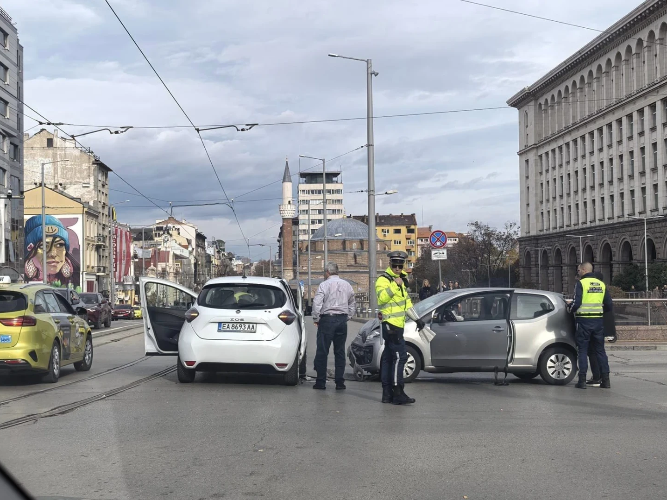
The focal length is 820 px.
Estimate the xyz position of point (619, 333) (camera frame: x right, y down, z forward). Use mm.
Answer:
(8148, 2383, 23162)

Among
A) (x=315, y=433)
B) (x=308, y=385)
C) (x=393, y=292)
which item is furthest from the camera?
(x=308, y=385)

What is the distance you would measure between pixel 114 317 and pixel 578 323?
2060 inches

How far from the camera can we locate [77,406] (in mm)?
9911

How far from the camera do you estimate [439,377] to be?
1430cm

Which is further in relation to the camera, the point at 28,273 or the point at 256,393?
the point at 28,273

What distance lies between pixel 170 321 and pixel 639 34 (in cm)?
6630

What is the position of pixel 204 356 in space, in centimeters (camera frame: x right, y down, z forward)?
(-187, 154, 1185)

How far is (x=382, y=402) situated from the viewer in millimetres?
10497

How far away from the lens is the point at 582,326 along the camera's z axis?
41.1ft

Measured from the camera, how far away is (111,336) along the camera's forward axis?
29737 millimetres

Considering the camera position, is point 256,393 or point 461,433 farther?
point 256,393

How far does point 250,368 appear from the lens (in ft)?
39.1

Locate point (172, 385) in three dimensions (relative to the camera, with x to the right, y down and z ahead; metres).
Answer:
(-2.39, 2.02, 12.22)

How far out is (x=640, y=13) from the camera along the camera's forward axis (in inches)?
2669

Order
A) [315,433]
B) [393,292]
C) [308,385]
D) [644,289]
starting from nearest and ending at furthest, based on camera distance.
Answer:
[315,433]
[393,292]
[308,385]
[644,289]

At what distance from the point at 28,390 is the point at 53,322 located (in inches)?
56.0

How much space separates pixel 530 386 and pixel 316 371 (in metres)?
3.36

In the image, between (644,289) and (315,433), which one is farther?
(644,289)

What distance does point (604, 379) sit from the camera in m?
12.3

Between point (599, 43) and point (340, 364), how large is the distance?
72.3 metres

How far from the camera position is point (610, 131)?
77.0 m

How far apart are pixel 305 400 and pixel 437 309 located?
3.20 metres
